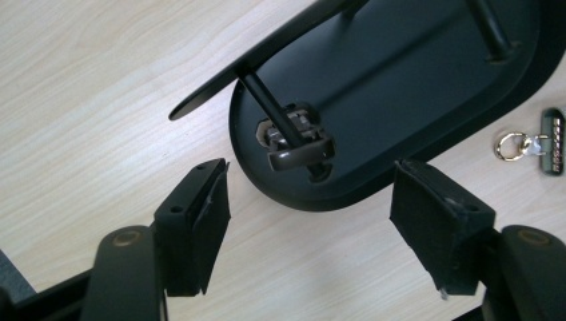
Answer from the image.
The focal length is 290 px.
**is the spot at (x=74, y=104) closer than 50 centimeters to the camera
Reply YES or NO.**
YES

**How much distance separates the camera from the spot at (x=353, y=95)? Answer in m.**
about 0.260 meters

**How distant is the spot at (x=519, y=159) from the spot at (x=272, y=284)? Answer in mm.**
about 270 millimeters

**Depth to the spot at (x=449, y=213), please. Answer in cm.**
about 7.1 centimeters

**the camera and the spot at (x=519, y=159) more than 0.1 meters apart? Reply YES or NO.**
YES

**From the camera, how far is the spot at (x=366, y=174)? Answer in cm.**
about 27.3 centimeters

